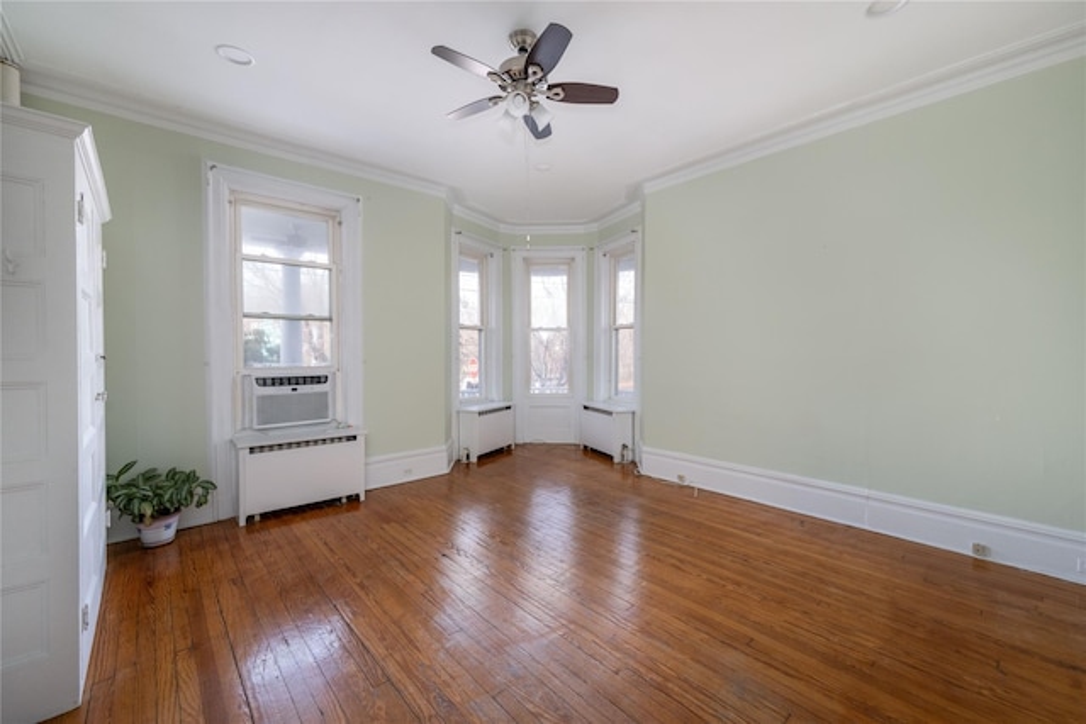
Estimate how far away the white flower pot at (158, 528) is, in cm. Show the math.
Opposite edges: (138, 536), (178, 524)
Physical size: about 27.2 cm
Size in pixels = sqrt((178 - 138)^2 + (536 - 524)^2) = 42 px
Focal length: about 430 px
Depth = focal length * physical size / size in pixels = 430 * 27.2 / 42 = 278.5 cm
